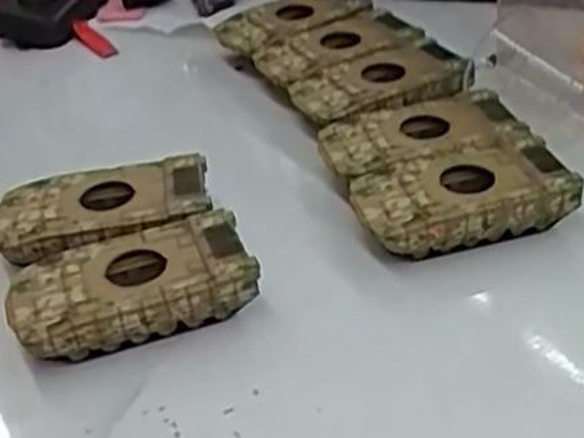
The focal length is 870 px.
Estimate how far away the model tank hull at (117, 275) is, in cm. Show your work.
Endpoints: (9, 327), (255, 257)
Actual size ≈ 10.6 cm
Apparent size = √((255 − 9)² + (327 − 257)²) = 256 px
Depth = focal length × actual size ÷ apparent size = 870 × 10.6 ÷ 256 = 36.0 cm
